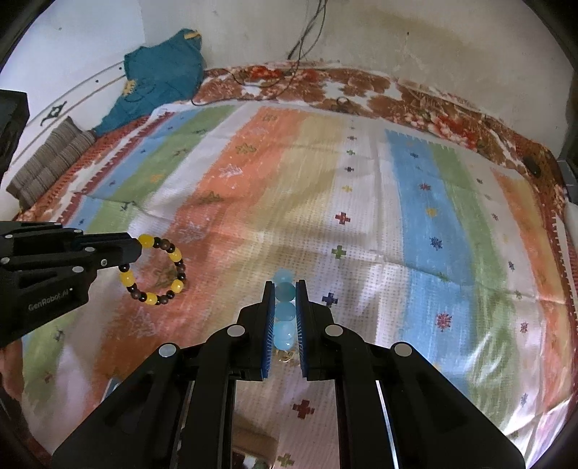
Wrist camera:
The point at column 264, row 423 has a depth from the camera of 14.7 cm.
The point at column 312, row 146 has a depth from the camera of 39.1 cm.
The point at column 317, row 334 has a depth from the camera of 7.9 cm.
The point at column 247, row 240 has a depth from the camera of 26.5 cm.
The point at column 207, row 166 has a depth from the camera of 35.6 cm.
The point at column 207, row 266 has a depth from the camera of 24.7 cm.
